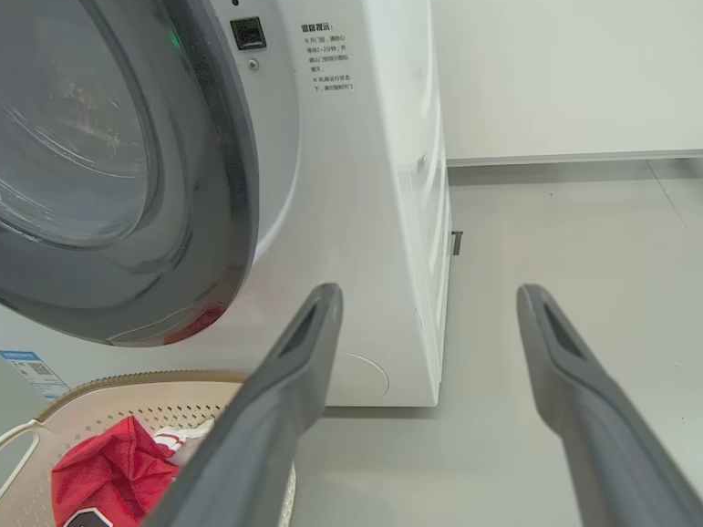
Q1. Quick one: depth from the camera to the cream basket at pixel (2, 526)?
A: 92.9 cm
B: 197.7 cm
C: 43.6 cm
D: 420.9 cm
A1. C

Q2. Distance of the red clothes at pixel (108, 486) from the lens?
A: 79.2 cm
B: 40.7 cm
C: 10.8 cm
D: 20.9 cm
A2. B

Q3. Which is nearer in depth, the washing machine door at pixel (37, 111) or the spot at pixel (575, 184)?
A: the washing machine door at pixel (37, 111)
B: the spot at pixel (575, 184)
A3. A

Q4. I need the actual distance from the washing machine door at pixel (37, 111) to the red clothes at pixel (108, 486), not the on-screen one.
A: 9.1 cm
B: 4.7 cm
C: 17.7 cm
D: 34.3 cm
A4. D

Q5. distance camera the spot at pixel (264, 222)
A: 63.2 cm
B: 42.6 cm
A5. B

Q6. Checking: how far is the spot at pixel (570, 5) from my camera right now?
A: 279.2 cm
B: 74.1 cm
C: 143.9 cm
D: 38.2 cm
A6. B

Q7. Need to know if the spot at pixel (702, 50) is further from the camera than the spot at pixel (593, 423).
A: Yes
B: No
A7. A

